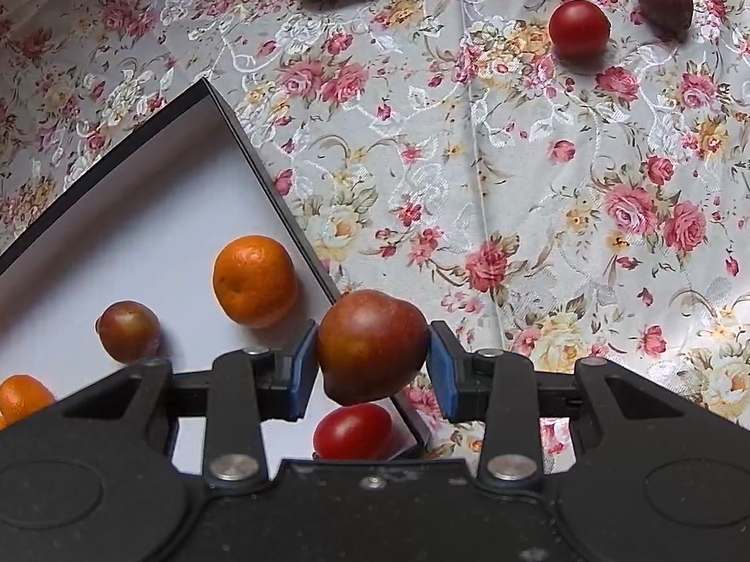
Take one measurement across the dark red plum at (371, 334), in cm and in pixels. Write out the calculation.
Real size ≈ 3.0 cm
Opposite edges: (362, 290), (384, 397)
Size in the image = √((384 - 362)² + (397 - 290)²) = 109 px
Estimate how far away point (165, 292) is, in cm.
24.4
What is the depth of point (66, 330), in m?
0.251
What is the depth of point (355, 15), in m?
0.282
